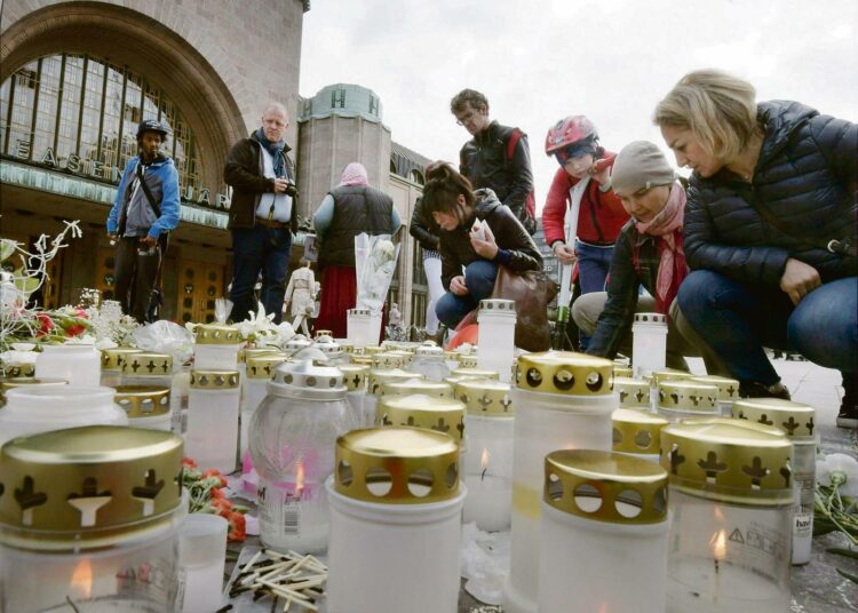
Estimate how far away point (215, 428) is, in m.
1.010
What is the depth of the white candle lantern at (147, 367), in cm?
94.2
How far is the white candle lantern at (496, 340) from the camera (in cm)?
156.9
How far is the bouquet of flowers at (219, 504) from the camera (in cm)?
72.4
